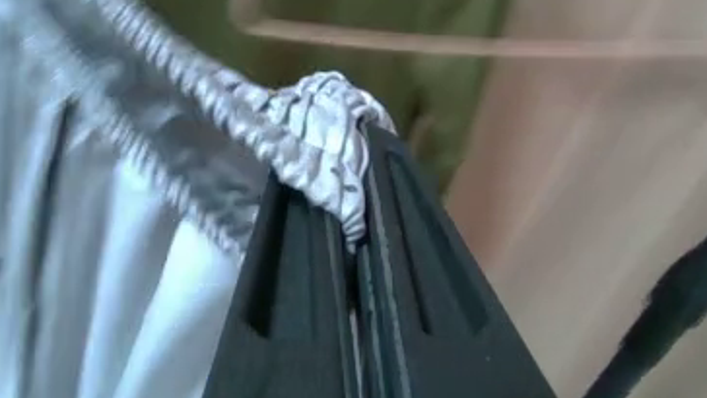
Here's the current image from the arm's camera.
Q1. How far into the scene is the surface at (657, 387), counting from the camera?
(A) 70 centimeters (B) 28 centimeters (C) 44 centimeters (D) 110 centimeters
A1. (A)

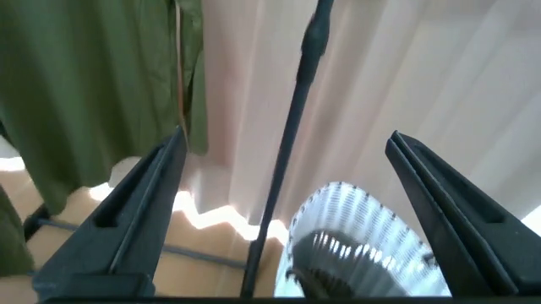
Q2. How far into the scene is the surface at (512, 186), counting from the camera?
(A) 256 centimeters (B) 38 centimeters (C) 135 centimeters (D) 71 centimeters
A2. (D)

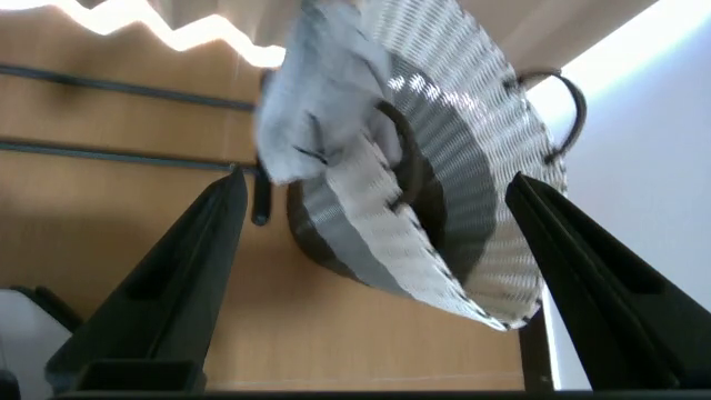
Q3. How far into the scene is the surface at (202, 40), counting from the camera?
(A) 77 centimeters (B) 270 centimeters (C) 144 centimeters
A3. (A)

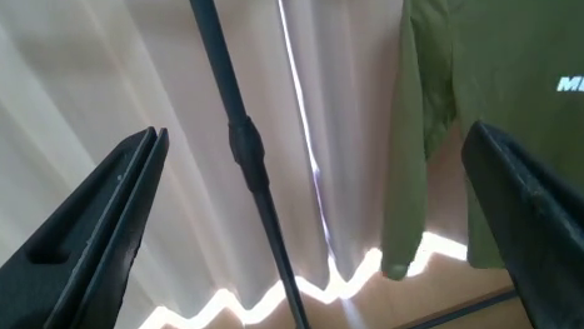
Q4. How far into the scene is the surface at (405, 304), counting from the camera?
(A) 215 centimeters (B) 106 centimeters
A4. (B)

